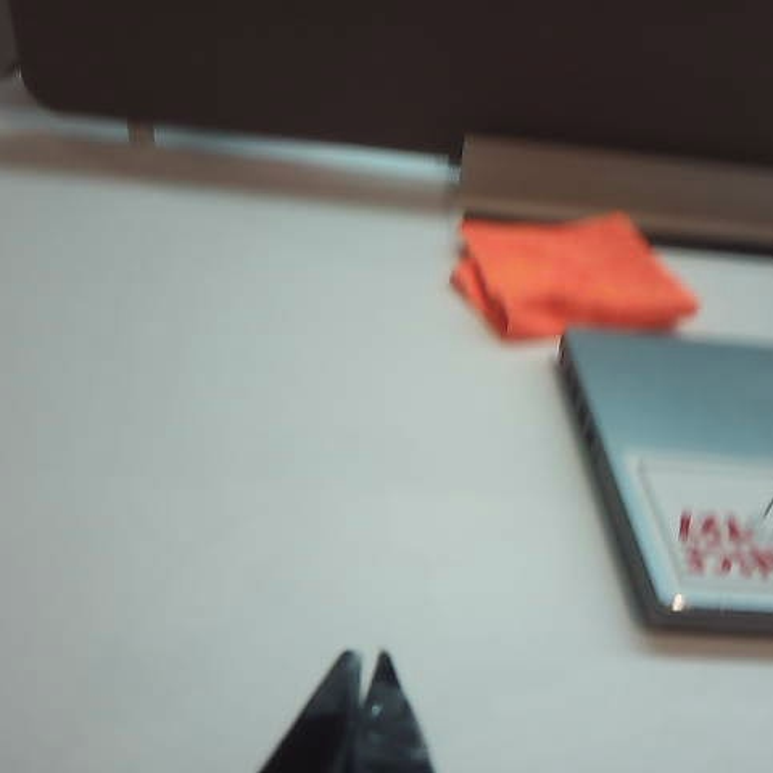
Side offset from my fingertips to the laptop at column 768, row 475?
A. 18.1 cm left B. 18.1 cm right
B
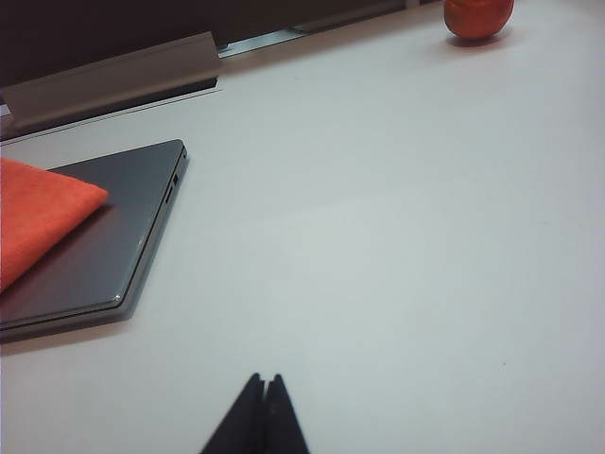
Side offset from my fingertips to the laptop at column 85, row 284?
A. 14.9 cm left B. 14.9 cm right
A
